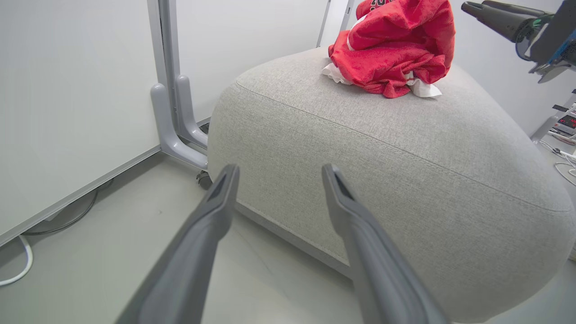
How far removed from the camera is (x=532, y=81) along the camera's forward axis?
104.9 cm

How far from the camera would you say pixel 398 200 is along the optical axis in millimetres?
274

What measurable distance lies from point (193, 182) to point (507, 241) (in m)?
0.635

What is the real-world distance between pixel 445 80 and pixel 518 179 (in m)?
0.298

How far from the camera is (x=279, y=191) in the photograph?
363 millimetres

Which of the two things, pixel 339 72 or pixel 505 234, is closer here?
pixel 505 234

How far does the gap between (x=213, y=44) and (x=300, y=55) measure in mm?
286

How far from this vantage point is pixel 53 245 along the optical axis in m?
0.415

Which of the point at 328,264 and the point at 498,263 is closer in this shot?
the point at 498,263

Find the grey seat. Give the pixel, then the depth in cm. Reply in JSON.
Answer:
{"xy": [405, 180], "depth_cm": 26.8}

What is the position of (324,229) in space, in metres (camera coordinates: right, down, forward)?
(0.060, 0.119, 0.351)

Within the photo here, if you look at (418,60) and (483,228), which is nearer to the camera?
(483,228)

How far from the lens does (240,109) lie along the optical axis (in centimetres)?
35.3

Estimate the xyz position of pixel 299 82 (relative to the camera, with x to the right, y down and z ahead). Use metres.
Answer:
(0.021, -0.116, 0.354)

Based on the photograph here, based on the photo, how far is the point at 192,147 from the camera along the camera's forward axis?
645 mm

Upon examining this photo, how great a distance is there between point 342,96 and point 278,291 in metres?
0.381

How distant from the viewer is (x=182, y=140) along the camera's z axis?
2.149 ft

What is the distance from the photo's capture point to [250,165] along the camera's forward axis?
37.0cm
